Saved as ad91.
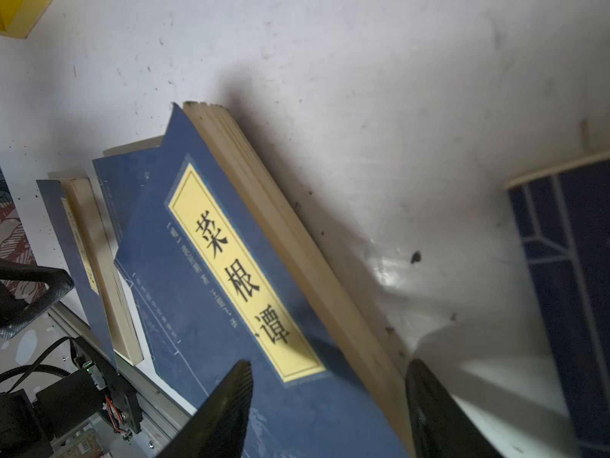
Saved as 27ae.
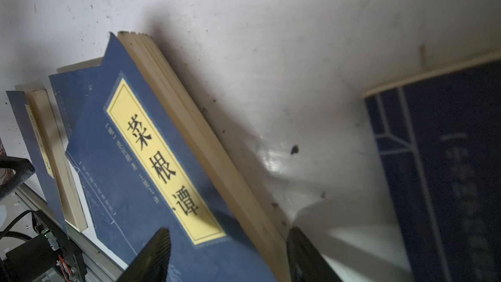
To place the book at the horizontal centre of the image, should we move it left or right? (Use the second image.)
left

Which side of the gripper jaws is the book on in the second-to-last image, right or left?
right

